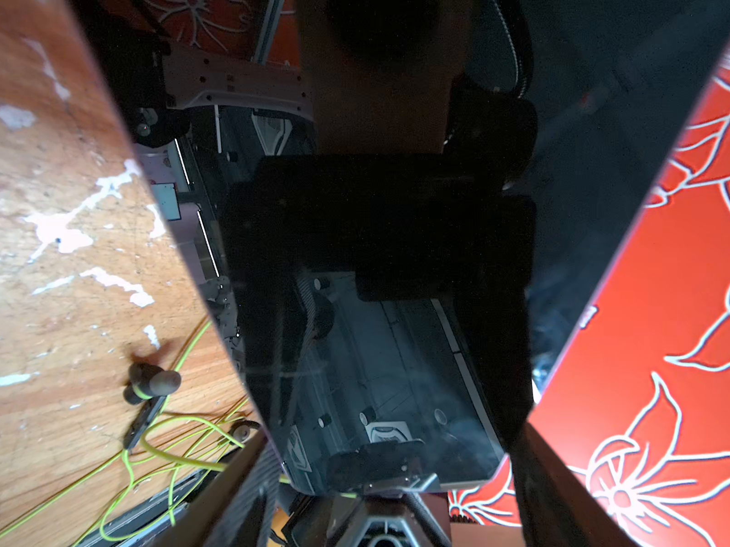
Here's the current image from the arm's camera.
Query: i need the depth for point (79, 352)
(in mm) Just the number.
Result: 139
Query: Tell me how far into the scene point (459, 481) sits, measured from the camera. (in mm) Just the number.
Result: 102
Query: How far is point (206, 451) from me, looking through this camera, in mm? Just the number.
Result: 273
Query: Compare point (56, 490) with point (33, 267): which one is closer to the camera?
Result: point (33, 267)
